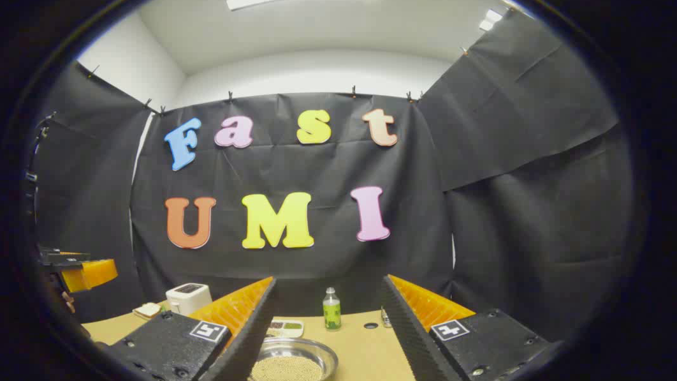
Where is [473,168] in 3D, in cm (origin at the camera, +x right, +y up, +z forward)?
(67.8, 13.2, 86.5)

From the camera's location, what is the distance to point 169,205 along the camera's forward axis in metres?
0.780

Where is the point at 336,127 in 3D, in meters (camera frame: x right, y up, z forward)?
(-0.009, 0.433, 1.188)

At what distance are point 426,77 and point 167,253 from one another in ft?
10.507

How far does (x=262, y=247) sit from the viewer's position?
0.900 m

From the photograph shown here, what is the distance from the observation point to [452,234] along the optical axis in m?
1.003

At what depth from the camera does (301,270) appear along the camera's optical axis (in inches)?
34.91

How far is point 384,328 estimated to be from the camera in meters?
0.587

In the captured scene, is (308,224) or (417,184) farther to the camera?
(417,184)

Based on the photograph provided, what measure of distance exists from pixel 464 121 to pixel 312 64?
76.15 inches

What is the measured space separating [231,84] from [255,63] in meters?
0.502

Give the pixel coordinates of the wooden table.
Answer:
(371, 367)

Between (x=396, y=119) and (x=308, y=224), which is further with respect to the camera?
(x=396, y=119)

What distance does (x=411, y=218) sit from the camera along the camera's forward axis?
1.035 meters

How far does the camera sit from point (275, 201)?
990mm

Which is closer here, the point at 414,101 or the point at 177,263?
the point at 177,263

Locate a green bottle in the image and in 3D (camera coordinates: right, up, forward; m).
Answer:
(331,309), at (-0.017, -0.456, 0.590)

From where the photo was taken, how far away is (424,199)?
1.067 m

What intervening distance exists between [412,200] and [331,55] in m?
2.314
